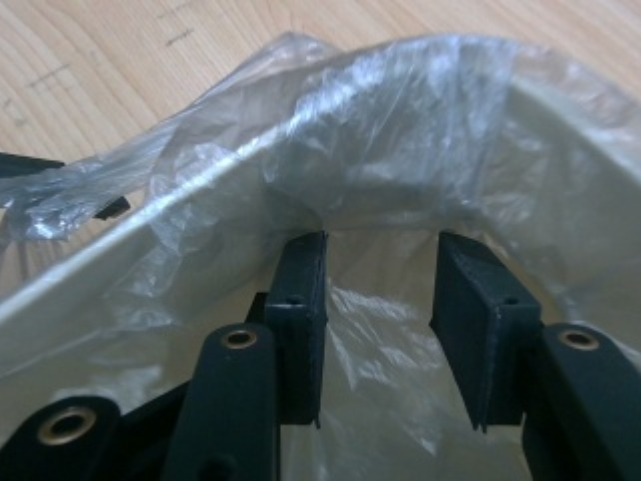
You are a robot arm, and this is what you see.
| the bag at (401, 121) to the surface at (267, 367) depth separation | 40 mm |
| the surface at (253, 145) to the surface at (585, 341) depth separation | 33 mm |
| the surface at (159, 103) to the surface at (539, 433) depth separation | 185 mm |
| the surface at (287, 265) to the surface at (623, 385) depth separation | 36 mm |
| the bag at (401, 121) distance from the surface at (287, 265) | 44 mm |
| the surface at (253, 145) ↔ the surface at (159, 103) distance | 177 mm |
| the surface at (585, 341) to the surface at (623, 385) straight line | 11 mm |
